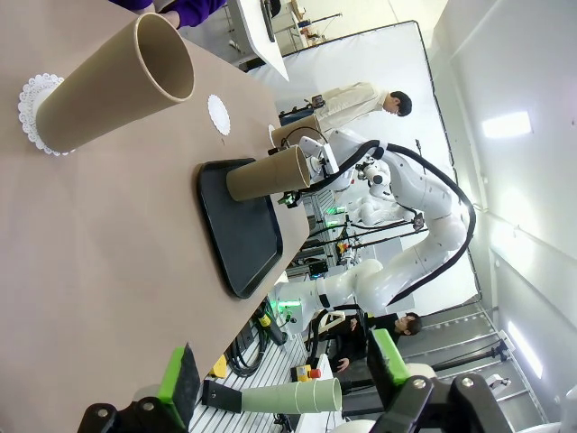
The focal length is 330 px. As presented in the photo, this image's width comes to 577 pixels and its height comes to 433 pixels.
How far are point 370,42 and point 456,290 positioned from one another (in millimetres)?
2838

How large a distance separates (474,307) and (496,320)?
0.443 meters

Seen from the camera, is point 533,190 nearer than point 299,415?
No

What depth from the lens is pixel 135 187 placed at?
387 millimetres

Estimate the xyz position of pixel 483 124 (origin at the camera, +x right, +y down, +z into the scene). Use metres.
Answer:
(2.297, -1.136, 3.151)

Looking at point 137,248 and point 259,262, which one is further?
point 259,262

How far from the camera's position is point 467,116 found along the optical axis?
3521 mm

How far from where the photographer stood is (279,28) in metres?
3.696

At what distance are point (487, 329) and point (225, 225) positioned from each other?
4547 mm

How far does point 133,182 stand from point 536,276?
11.979ft

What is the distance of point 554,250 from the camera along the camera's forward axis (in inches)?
89.42

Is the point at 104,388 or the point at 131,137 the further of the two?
the point at 131,137

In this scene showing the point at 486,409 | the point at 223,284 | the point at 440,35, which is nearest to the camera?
the point at 486,409

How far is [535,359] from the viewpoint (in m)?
2.623

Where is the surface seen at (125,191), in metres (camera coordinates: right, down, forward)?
(-0.192, -0.038, 0.366)

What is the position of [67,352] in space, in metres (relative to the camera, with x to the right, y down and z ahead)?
(-0.193, 0.115, 0.231)

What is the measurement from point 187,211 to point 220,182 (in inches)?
5.63

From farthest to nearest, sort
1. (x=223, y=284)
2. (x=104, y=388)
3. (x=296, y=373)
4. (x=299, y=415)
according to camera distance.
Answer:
(x=296, y=373)
(x=299, y=415)
(x=223, y=284)
(x=104, y=388)

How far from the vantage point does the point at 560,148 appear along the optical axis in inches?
75.05

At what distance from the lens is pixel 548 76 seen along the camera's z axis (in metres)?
1.766

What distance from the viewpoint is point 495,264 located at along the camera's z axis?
3.707 metres

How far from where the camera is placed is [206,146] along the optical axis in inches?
24.50

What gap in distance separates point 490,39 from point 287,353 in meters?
3.314
